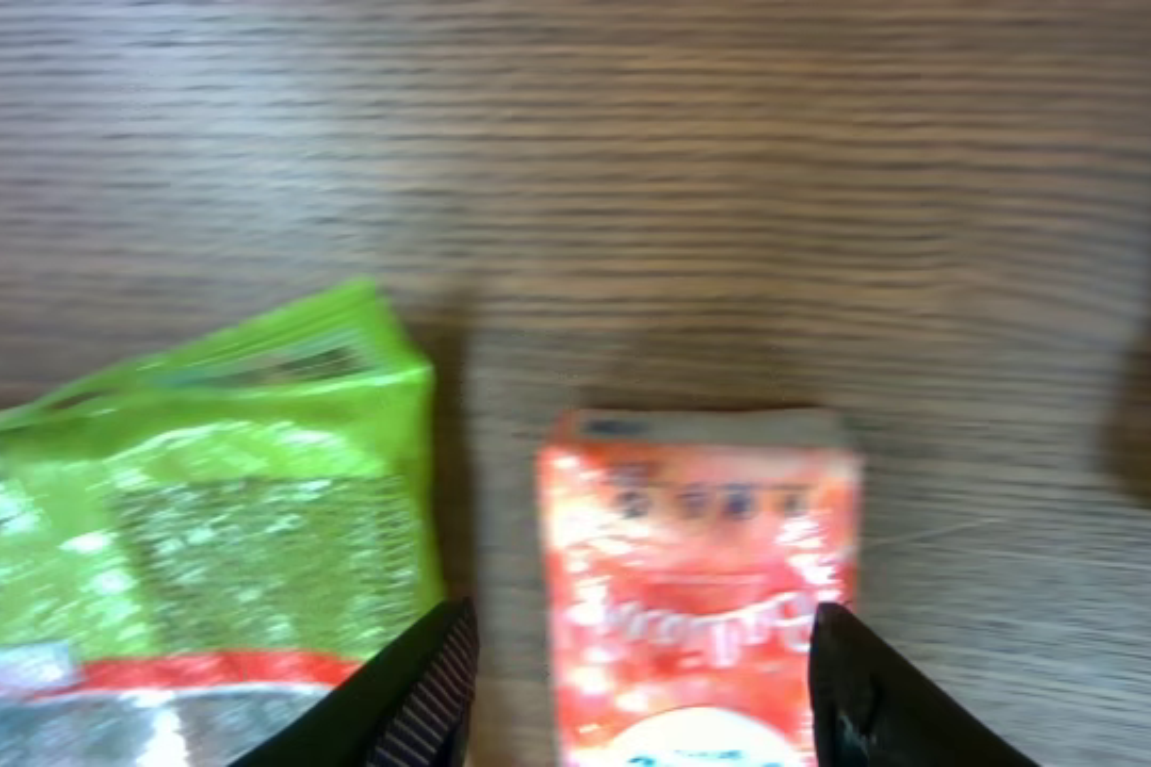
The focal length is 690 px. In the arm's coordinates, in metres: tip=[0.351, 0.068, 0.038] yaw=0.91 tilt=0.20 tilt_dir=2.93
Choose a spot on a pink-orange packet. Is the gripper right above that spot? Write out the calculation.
Pink-orange packet: pixel (698, 501)
Spot straight below the gripper: (651, 563)
Error right in the image ≈ 0.007 m
Error up in the image ≈ 0.012 m
Image right, in the arm's axes = (cos(yaw), sin(yaw)) = (cos(0.91), sin(0.91)) = (0.614, 0.790)
Image up, in the arm's axes = (-sin(yaw), cos(yaw)) = (-0.790, 0.614)
Move = error right × image right + error up × image up = 0.007 × (0.614, 0.790) + 0.012 × (-0.790, 0.614) = (-0.005, 0.013) m
Target = tip + move = (0.351, 0.068) + (-0.005, 0.013) = (0.346, 0.081) m
Length of the move = √((-0.005)² + 0.013²) = 0.014 m
Lined up (within 0.02 m)? 0.014 < 0.02, so yes
